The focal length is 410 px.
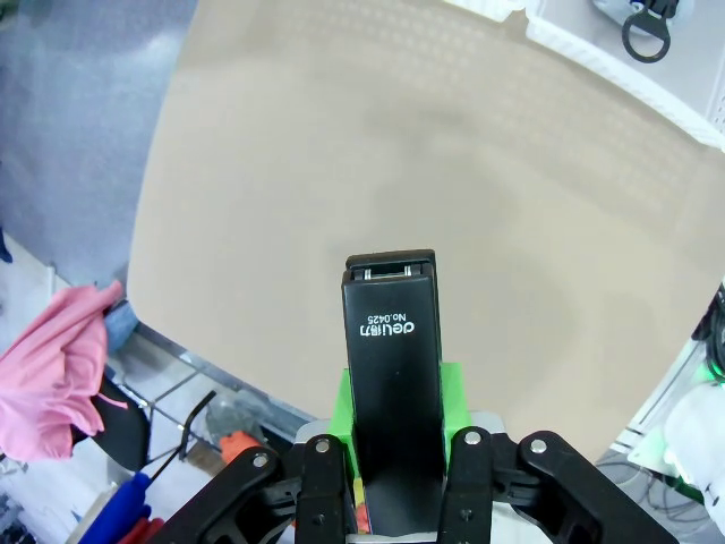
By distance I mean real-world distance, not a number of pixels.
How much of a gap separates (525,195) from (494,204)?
1.11 inches

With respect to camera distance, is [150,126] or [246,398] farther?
[246,398]

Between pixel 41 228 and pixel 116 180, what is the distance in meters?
0.705

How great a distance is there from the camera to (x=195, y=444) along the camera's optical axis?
1.626m

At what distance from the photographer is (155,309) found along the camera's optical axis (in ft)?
1.476

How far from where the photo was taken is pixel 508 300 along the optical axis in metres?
0.360

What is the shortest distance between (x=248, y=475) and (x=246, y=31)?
1.226 ft

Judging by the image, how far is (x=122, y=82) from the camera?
1318 mm

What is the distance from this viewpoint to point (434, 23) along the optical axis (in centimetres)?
29.6

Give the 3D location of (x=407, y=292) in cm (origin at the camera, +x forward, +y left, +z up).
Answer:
(11.9, -1.3, -0.4)

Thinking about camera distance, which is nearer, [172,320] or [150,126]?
[172,320]

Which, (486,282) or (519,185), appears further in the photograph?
(486,282)

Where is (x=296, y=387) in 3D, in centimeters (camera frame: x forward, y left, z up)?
(44.0, 7.4, -12.0)

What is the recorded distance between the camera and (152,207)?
40.6 cm

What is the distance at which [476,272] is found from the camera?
1.176ft

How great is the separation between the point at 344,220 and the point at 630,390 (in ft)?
1.128

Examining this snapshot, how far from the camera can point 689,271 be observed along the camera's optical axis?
309 millimetres

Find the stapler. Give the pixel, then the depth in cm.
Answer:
[391,384], 12.0 cm
